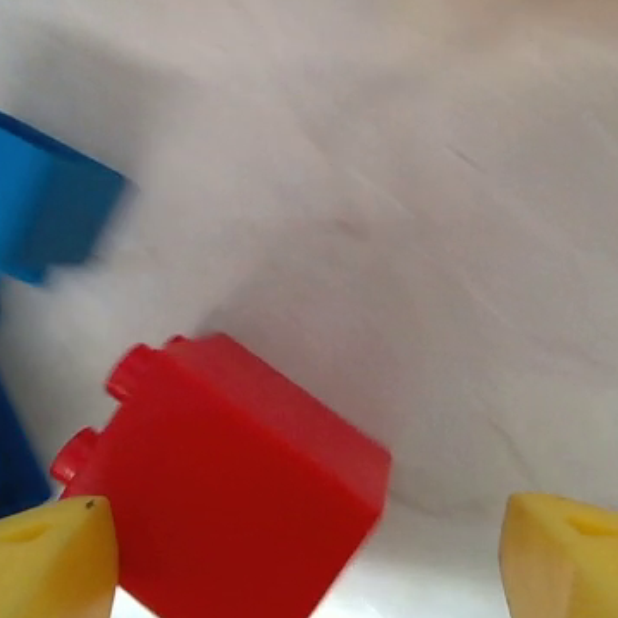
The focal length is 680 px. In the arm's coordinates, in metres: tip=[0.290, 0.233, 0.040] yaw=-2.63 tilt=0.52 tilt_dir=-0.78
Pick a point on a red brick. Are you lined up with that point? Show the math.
Red brick: at (229, 489)
Where the gripper would land: (307, 531)
Gap right in the picture: about -0.010 m
Gap up in the picture: about 0.007 m
Picture right, in the arm's axes = (cos(yaw), sin(yaw)) = (cos(-2.63), sin(-2.63)) = (-0.872, -0.490)
Picture up, in the arm's axes = (-sin(yaw), cos(yaw)) = (0.490, -0.872)
Move = gap right * picture right + gap up * picture up = -0.010 * (-0.872, -0.490) + 0.007 * (0.490, -0.872) = (0.012, -0.001) m
New position = tip + move = (0.290, 0.233) + (0.012, -0.001) = (0.302, 0.232) m
Distance to move = sqrt(0.012^2 + (-0.001)^2) = 0.012 m
Lined up (within 0.02 m)? 0.012 < 0.02, so yes
